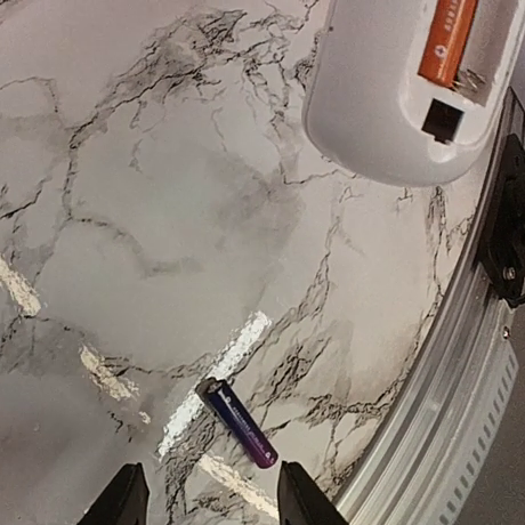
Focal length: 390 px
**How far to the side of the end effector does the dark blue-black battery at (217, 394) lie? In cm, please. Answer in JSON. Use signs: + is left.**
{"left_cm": -0.2}

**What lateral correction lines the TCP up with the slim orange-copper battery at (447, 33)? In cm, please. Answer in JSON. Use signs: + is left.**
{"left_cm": -4.2}

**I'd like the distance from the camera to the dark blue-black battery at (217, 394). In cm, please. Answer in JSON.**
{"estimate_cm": 14.4}

